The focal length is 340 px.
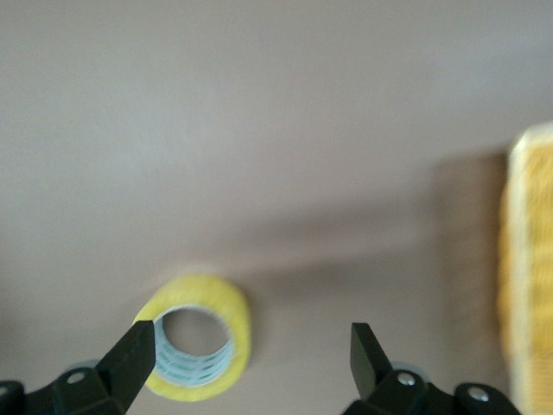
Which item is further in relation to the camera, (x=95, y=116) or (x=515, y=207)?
(x=95, y=116)

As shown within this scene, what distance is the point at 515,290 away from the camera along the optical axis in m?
0.306

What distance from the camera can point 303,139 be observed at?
33.8 cm

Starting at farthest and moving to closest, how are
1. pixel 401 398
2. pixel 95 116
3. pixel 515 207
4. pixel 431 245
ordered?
pixel 431 245
pixel 95 116
pixel 515 207
pixel 401 398

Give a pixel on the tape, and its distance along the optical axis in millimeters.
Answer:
[200, 335], 354 millimeters

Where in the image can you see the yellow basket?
(529,260)

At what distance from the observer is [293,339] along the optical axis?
0.358 meters

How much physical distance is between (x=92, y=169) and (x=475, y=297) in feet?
1.386

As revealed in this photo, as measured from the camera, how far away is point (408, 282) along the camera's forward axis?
0.356m

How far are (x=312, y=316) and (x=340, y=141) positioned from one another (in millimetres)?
187

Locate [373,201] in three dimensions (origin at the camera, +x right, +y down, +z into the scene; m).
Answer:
(0.099, -0.008, 0.347)

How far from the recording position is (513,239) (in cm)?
29.9

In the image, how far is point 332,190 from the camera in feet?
1.130

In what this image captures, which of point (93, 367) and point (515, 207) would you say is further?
point (515, 207)

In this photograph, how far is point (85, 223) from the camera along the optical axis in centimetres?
33.8

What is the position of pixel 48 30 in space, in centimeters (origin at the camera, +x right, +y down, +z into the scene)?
(-22.1, -17.1, 31.8)

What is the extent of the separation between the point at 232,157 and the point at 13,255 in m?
0.245

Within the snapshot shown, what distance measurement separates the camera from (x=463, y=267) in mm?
354

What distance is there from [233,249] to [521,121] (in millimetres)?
326
